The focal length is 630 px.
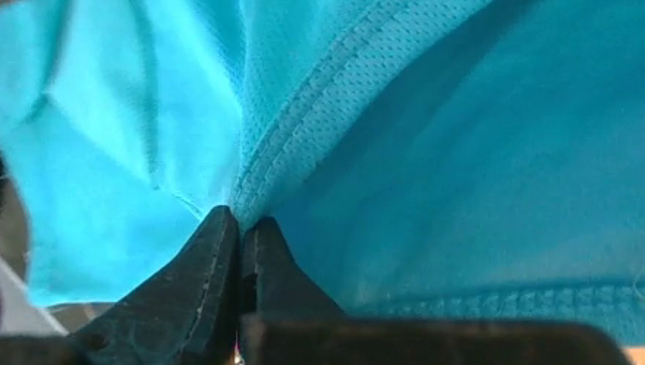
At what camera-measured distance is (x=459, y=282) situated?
14.9 cm

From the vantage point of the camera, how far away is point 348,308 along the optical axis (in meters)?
0.15

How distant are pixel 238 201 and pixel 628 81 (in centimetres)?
8.3

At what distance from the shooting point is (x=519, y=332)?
3.6 centimetres

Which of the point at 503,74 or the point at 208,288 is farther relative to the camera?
the point at 503,74

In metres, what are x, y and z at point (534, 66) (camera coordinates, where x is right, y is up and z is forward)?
(0.045, 0.025, 0.136)

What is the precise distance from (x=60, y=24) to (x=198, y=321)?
208 mm

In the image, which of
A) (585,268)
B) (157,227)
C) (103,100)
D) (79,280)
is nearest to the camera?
(585,268)

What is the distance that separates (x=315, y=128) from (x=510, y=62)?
0.04 m

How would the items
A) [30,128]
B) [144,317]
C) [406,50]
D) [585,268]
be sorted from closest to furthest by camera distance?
[144,317] → [406,50] → [585,268] → [30,128]

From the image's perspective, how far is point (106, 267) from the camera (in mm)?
323

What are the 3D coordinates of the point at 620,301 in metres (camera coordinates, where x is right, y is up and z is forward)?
(0.061, -0.024, 0.136)

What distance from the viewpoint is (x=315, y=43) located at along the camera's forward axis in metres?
0.13

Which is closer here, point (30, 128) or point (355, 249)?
point (355, 249)

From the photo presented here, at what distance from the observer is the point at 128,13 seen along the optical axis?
218 mm

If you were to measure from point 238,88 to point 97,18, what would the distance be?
0.08m

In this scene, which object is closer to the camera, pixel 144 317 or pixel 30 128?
pixel 144 317

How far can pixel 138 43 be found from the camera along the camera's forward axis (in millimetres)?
220

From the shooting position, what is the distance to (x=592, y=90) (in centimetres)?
13.4

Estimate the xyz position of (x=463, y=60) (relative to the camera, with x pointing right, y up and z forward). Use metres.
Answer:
(0.030, 0.027, 0.138)

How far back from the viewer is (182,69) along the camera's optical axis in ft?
0.70

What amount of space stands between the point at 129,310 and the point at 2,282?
0.41 m
